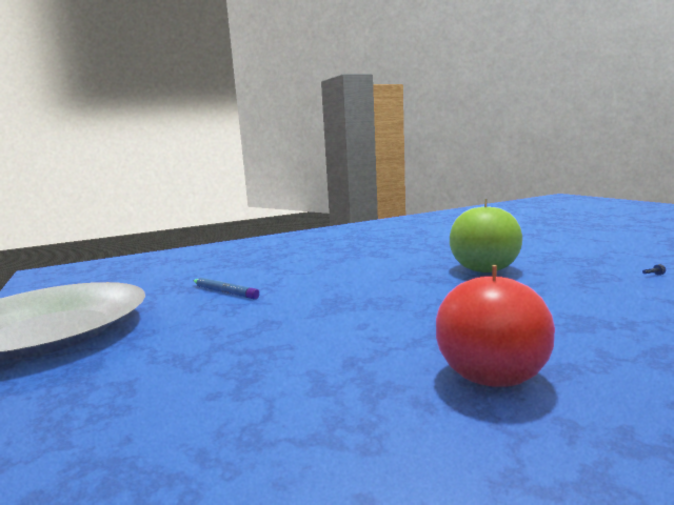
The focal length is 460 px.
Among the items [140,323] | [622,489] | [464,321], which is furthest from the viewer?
[140,323]

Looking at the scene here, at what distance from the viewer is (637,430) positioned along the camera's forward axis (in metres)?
0.26

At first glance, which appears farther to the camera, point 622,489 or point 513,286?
point 513,286

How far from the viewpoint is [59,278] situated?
2.101ft

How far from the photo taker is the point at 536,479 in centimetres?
22.4

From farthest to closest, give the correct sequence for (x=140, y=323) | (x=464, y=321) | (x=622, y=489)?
(x=140, y=323) → (x=464, y=321) → (x=622, y=489)

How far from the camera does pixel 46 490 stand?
235 mm

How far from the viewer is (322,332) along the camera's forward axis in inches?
16.07

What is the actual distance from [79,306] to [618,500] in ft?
1.65

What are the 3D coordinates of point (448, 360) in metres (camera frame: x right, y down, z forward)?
(0.073, 0.071, 0.303)

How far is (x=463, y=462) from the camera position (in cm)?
23.8

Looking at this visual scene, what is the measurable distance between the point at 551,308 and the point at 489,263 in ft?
0.34

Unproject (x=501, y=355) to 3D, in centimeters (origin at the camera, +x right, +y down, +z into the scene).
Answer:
(9.9, 6.1, 27.5)

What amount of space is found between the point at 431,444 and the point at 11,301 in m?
0.47

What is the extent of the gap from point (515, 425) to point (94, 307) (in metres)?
0.43

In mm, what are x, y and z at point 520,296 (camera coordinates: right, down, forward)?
(114, 27, 286)

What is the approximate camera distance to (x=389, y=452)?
0.25 meters

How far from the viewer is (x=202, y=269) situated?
0.64 metres

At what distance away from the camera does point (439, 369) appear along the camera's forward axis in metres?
0.33

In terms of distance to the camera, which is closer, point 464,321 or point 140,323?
point 464,321

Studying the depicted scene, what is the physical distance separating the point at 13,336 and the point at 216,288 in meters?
0.20

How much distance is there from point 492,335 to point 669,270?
1.237 feet

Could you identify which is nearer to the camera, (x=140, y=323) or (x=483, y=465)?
(x=483, y=465)
